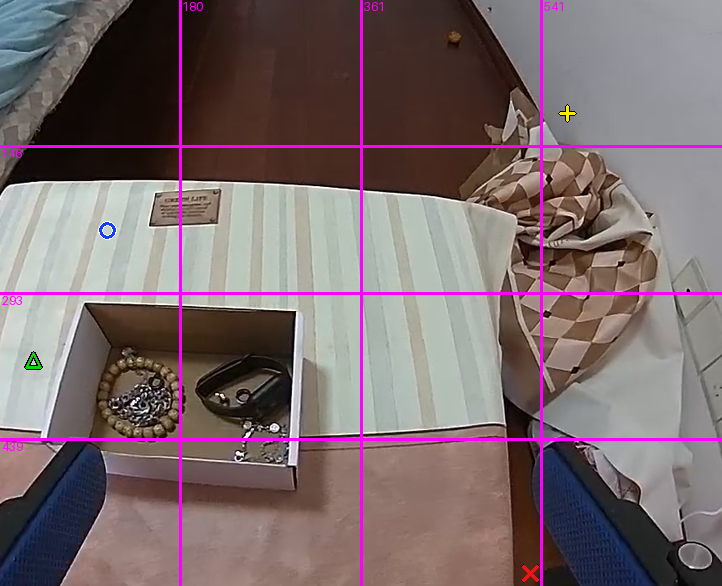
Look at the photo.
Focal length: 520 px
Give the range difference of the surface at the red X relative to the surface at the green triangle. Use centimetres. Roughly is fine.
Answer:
About 32 cm.
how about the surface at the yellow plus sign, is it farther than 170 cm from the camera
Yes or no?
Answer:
No.
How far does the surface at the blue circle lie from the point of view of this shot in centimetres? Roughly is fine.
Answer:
About 50 cm.
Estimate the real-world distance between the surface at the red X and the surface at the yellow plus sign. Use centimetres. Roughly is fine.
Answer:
About 104 cm.
